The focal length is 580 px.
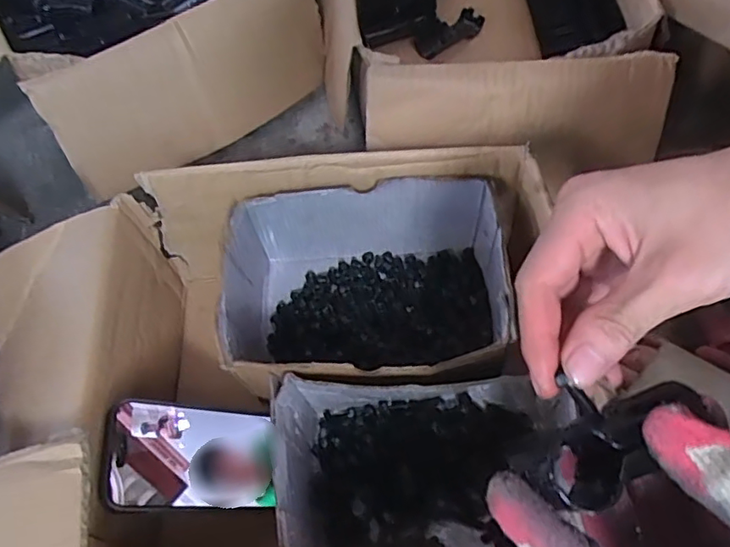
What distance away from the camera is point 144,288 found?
47.8cm

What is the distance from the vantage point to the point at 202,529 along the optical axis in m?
0.402

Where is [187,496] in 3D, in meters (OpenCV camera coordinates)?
(-0.116, 0.147, 0.382)

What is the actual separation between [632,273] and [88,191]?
55.9cm

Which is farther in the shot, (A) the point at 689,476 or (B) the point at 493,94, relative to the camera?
(B) the point at 493,94

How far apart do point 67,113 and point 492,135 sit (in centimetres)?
40.1

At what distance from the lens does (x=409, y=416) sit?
0.453 meters

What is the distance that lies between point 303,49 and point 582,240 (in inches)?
19.64

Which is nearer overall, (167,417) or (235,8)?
(167,417)

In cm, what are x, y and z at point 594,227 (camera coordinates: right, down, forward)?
(9.5, -1.9, 24.1)

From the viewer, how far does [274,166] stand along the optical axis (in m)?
0.457

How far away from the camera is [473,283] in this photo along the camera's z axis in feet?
1.626

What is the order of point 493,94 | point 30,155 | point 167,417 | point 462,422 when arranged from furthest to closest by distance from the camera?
point 30,155 → point 493,94 → point 462,422 → point 167,417

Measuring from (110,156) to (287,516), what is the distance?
417mm

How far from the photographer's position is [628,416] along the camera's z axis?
0.794ft

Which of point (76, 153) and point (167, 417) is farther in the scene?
point (76, 153)

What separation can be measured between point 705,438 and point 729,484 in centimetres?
1.7

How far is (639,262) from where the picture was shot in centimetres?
23.6

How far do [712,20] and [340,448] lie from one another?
506 millimetres

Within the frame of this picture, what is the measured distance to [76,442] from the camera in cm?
32.0

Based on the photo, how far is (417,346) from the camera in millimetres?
465

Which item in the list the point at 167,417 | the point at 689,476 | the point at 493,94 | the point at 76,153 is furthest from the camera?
the point at 76,153

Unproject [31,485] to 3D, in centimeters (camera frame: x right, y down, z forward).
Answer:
(-17.6, 11.2, 30.8)
